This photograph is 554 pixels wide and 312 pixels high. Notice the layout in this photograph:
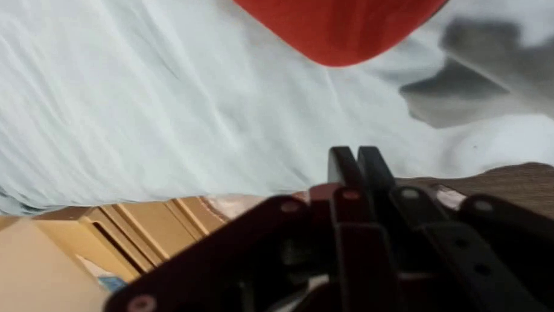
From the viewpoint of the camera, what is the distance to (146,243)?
1.24 m

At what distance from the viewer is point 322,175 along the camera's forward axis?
288mm

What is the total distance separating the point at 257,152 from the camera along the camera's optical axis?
0.31 m

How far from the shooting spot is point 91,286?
1.62 m

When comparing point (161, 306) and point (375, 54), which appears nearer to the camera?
point (161, 306)

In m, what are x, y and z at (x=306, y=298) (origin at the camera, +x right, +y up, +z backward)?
(0.006, -0.029, -0.093)

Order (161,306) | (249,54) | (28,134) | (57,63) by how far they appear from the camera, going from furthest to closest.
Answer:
(28,134) > (57,63) > (249,54) > (161,306)

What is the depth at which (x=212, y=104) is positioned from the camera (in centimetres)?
30.4

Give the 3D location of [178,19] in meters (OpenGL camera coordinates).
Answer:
(-0.059, 0.083, -0.262)

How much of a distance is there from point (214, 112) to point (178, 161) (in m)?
0.10

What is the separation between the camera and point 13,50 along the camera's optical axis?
438 mm

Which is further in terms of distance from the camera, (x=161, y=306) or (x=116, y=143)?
(x=116, y=143)

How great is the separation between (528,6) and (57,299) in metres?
1.71

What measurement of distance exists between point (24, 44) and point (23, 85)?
0.09m

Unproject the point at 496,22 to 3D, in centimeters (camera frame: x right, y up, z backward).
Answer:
(8.1, 4.9, -16.2)

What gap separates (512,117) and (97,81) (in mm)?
321

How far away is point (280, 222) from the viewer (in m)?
0.11

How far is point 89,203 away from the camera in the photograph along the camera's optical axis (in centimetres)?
71.1

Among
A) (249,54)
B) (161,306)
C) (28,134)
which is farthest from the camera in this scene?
(28,134)

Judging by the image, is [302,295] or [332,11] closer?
[302,295]

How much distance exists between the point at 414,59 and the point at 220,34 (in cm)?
11.3

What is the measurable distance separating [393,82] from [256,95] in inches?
3.66

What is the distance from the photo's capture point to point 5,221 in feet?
4.72
